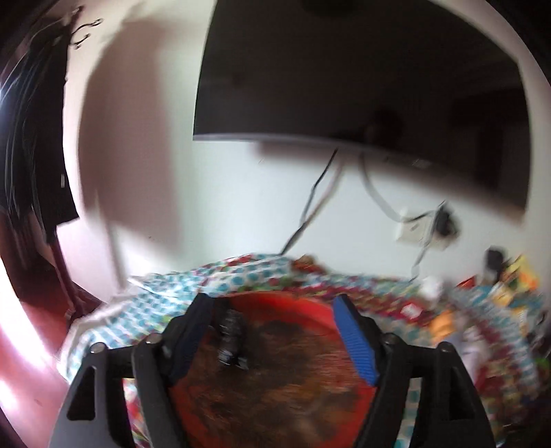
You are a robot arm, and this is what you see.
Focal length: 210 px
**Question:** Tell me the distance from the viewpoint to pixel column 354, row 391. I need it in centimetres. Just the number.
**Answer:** 22.2

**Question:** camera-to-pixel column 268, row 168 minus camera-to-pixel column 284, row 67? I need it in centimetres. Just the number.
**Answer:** 18.5

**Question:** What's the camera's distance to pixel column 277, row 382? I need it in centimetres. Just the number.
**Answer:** 24.1

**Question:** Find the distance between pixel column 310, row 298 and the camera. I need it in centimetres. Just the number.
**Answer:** 37.4

